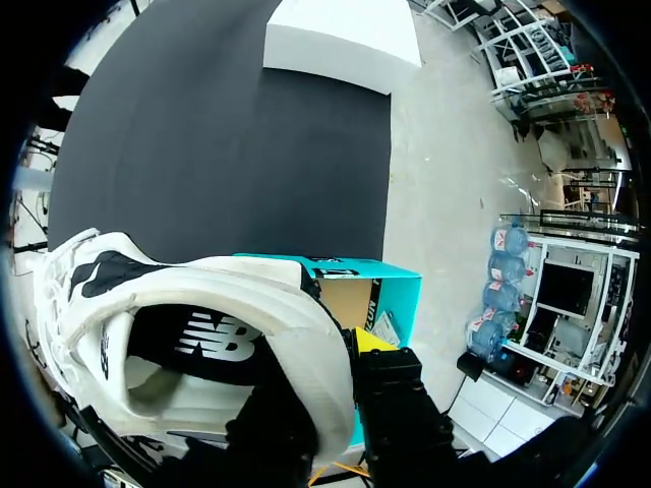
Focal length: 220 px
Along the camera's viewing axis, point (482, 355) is 169.0 cm out.
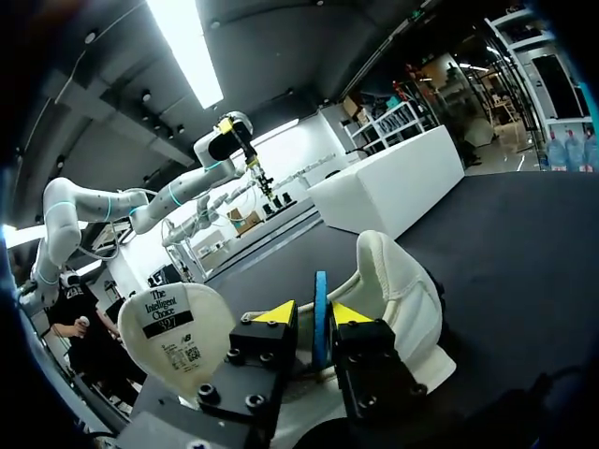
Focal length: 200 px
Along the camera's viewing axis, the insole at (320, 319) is 10.7 cm out.
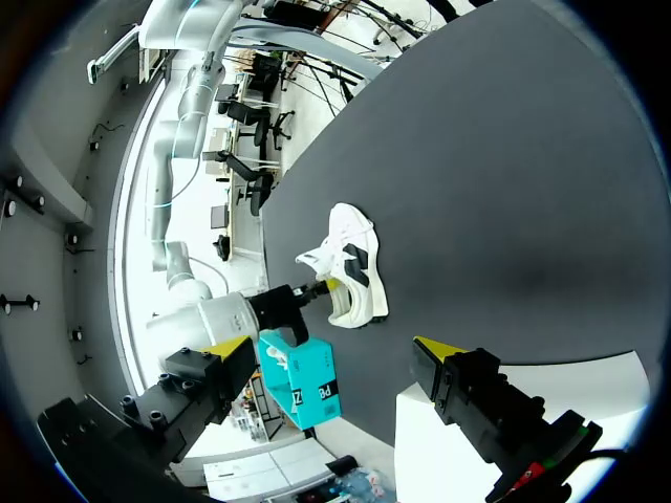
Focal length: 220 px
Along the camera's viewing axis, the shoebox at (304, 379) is 59.3 cm out.
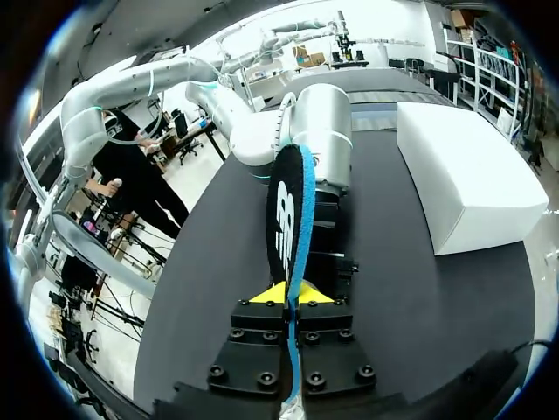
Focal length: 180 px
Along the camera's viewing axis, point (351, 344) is 6.0 cm out.
